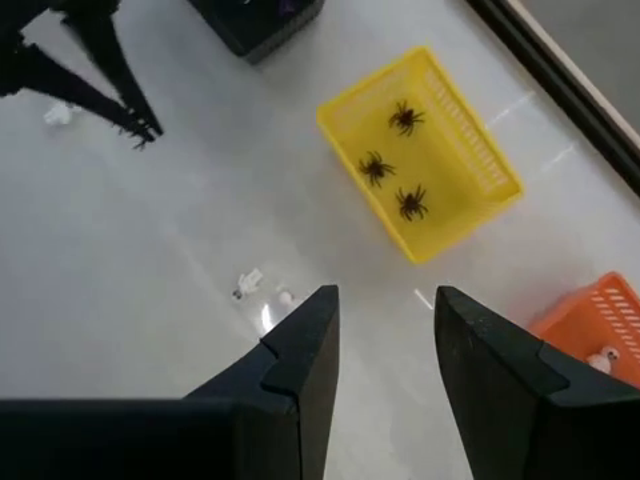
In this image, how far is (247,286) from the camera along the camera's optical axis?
1.294 ft

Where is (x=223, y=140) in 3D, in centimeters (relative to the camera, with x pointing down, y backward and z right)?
(-9.3, -41.7, -9.0)

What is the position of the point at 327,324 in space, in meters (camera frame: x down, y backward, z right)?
(0.016, -0.084, 0.002)

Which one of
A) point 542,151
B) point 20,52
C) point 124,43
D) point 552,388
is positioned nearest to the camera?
point 552,388

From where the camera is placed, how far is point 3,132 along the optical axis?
430 mm

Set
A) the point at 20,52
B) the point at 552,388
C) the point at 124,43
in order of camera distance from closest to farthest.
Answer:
the point at 552,388 → the point at 20,52 → the point at 124,43

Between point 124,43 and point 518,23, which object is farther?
point 124,43

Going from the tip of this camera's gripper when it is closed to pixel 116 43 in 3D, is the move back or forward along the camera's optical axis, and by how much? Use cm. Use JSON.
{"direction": "forward", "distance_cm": 12.4}

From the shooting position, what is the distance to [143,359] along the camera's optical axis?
0.401m

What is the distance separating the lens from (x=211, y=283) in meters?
0.404

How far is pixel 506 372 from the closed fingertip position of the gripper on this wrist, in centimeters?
4.1

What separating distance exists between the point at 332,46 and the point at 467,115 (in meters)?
0.154

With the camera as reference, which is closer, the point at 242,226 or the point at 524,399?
the point at 524,399

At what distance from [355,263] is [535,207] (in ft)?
0.580

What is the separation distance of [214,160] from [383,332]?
0.222 m

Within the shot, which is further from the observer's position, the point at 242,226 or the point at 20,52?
the point at 242,226

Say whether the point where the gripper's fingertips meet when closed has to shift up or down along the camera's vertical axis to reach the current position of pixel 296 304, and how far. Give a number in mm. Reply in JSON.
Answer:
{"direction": "down", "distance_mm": 39}

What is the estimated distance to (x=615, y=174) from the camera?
393mm

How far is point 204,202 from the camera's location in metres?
0.412

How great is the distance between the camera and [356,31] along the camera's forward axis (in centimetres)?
42.2

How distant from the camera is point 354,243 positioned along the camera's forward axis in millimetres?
401

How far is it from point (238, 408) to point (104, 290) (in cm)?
41.8

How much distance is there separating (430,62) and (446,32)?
0.278 feet

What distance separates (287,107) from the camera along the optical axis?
41.8 cm

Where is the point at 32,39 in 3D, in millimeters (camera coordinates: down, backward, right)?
(-192, -437, -274)

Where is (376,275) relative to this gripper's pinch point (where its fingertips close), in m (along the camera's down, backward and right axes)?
(0.014, -0.289, 0.033)

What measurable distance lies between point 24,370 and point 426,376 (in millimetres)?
356
